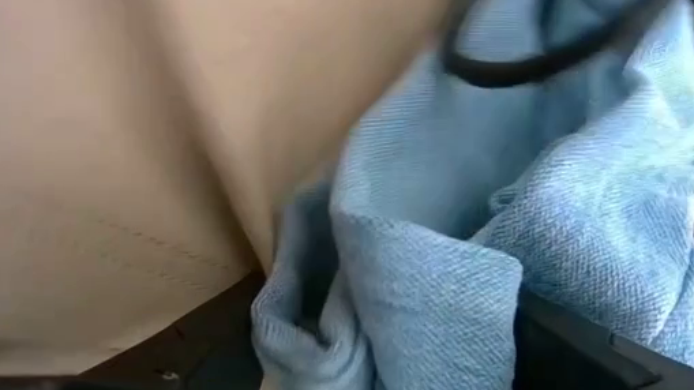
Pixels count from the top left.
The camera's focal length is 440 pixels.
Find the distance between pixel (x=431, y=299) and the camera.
Approx. 7.6 cm.
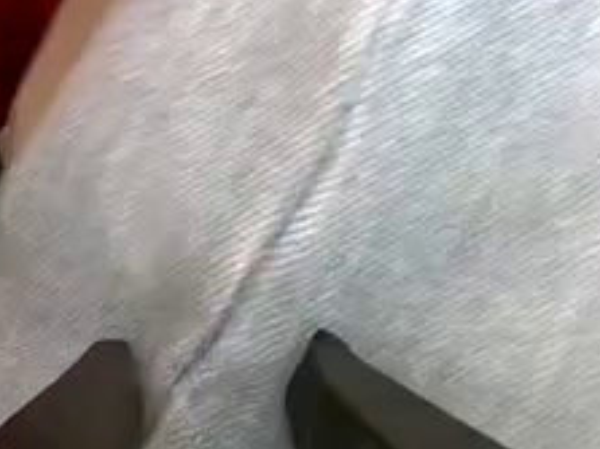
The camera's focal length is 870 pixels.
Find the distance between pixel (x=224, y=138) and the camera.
Approx. 10.7 cm.
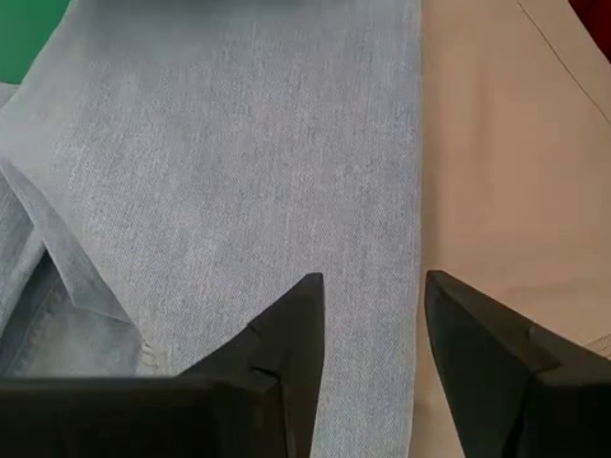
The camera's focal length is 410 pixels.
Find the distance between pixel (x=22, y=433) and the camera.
Approx. 3.7 cm.
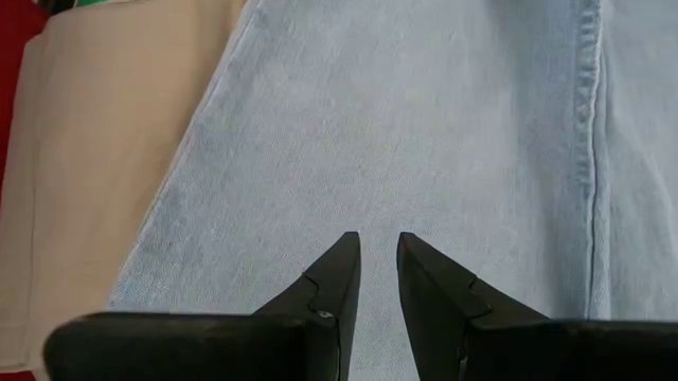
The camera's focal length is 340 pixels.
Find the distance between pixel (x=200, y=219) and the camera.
Approx. 17.6 cm.
